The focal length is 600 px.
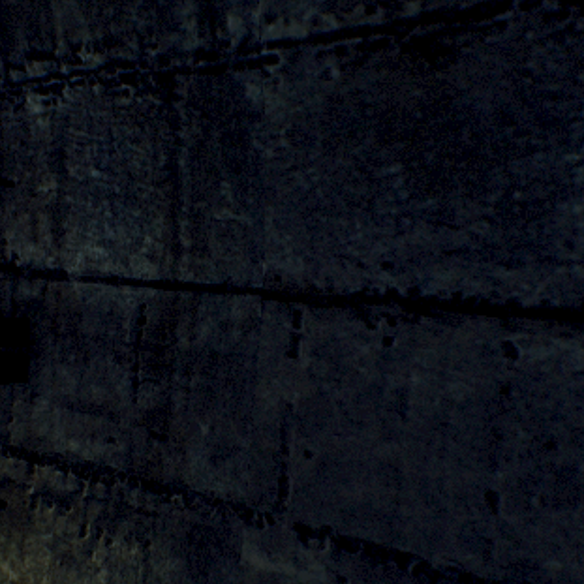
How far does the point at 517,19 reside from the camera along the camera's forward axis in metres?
0.71

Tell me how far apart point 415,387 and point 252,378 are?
0.24 metres

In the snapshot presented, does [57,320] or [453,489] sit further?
[57,320]

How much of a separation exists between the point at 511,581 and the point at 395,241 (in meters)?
0.44

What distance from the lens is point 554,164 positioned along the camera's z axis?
729 millimetres

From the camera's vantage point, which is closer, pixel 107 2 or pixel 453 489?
pixel 453 489

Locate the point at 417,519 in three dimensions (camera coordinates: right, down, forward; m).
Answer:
(0.16, 0.30, 0.79)

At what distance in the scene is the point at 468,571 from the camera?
76 centimetres

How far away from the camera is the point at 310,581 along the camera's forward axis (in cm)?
84

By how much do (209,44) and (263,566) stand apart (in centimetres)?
76

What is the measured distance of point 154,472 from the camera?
95 cm

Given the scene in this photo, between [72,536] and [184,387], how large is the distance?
364mm

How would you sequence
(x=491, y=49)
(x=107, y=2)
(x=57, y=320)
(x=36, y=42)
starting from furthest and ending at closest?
(x=57, y=320) → (x=36, y=42) → (x=107, y=2) → (x=491, y=49)

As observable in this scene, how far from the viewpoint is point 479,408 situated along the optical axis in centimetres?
77

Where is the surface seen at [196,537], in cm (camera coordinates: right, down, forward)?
(-16, 39, 92)

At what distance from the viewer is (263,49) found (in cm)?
83

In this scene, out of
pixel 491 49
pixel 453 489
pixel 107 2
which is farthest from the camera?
pixel 107 2

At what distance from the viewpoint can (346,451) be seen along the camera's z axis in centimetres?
84

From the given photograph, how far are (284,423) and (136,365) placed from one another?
28cm

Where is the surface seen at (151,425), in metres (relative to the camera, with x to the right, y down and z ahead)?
(-0.24, 0.22, 0.96)

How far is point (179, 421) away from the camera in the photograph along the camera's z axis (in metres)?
0.94

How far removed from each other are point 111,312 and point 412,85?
573 millimetres

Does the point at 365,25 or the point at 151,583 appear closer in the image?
the point at 365,25
